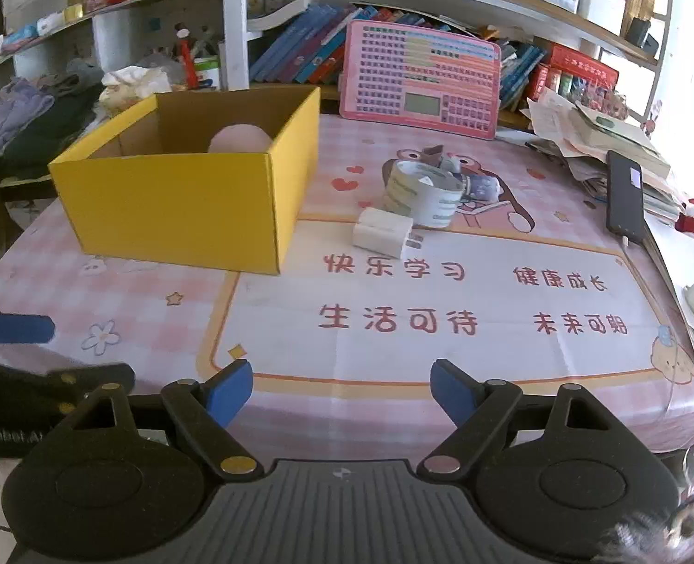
Q1. Which sits closer to the camera, the black phone @ (623,196) or the pink keyboard toy @ (420,77), in this frame?
A1. the black phone

Q2. For the small crumpled wrapper @ (482,187) and the point at (308,129), which is farther from the camera?
A2. the small crumpled wrapper @ (482,187)

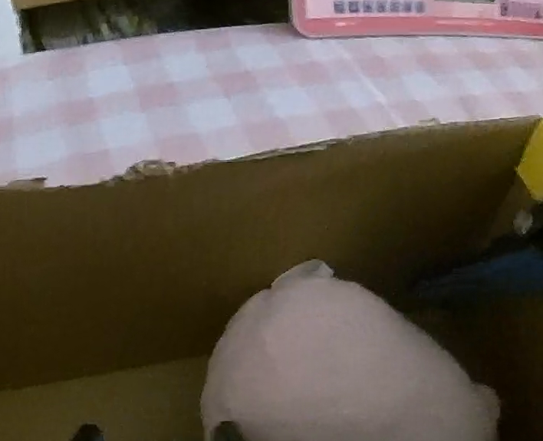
Q3. Which sits closer to the camera, the point at (487,137) or the point at (393,40), in this frame?
A3. the point at (487,137)

Q4. For the point at (481,18) and the cardboard box @ (82,261), which is farther from the camera?
A4. the point at (481,18)

